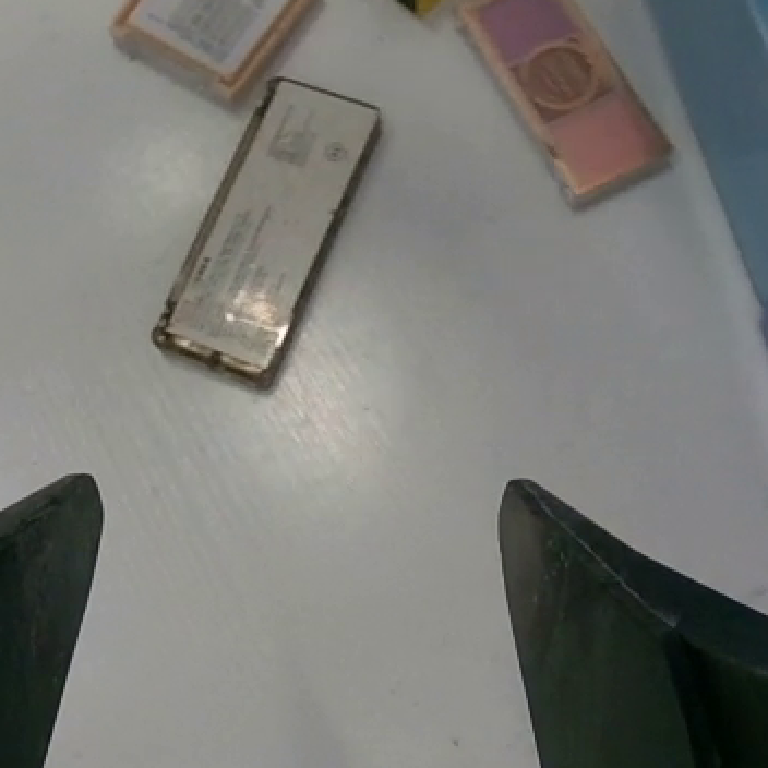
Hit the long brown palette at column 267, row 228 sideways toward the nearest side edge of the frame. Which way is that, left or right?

Left

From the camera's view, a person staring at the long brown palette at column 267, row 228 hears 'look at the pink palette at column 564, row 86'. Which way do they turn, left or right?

Right

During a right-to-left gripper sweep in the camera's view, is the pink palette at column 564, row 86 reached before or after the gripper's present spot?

Before

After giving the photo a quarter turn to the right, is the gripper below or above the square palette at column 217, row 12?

Below

